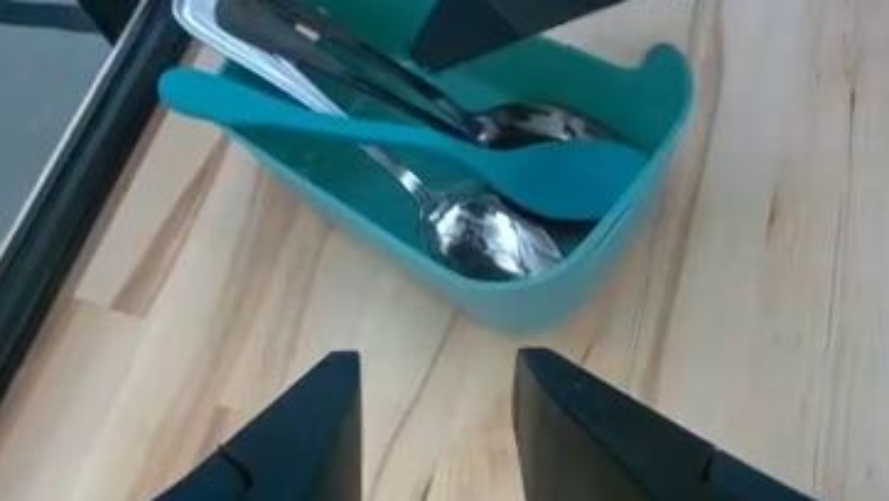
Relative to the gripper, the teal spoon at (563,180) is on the right.
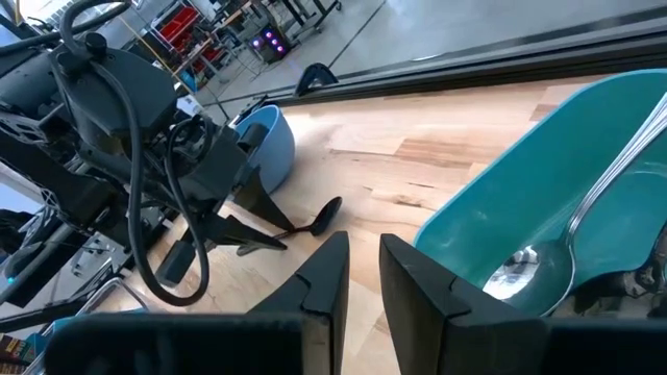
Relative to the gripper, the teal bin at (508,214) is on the right.
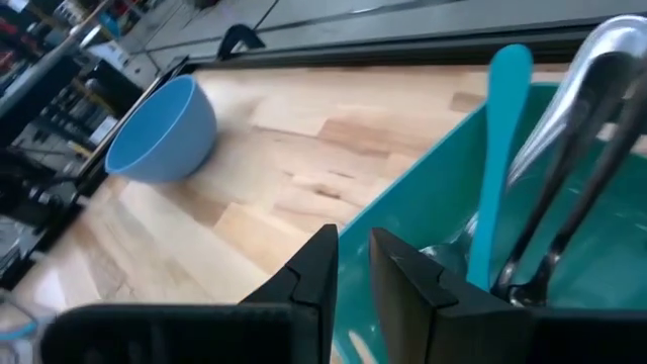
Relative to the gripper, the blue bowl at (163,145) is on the left.
